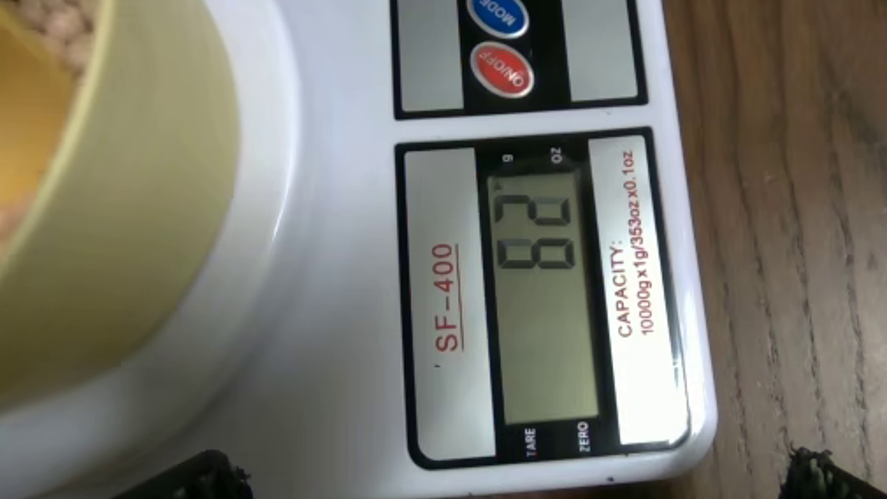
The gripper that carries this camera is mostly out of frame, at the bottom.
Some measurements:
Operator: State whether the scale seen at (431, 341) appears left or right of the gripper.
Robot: left
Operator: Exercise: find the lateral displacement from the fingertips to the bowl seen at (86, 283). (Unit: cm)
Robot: left by 6 centimeters
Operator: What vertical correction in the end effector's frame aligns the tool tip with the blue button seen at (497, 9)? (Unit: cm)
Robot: up by 7 centimeters
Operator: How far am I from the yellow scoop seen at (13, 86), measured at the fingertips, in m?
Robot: 0.12 meters
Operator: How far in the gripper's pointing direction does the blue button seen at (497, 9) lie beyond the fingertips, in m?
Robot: 0.07 meters
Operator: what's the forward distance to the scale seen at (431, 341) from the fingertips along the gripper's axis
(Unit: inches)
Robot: 1 inch
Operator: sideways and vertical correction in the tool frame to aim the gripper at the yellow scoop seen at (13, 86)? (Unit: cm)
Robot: left by 10 centimeters and up by 6 centimeters
